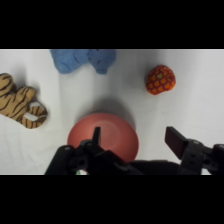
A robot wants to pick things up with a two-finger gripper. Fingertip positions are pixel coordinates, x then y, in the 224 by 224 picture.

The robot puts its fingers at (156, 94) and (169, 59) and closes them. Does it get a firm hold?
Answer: No

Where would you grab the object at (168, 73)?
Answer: [[145, 68], [172, 90]]

